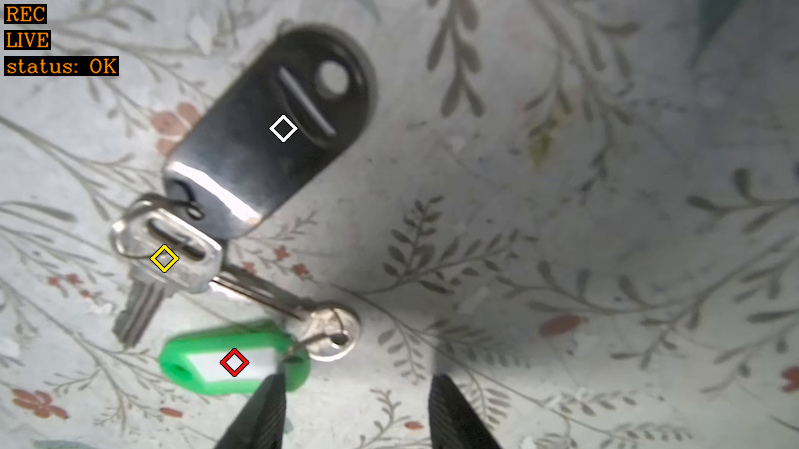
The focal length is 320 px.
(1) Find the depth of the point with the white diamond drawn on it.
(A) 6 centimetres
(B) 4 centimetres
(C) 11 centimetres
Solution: A
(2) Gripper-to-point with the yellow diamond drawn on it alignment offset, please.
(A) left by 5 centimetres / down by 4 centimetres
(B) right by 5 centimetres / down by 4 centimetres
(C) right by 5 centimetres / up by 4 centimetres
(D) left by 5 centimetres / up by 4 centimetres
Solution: D
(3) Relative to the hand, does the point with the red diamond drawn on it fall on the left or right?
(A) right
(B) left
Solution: B
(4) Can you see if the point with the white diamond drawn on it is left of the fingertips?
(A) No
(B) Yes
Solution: B
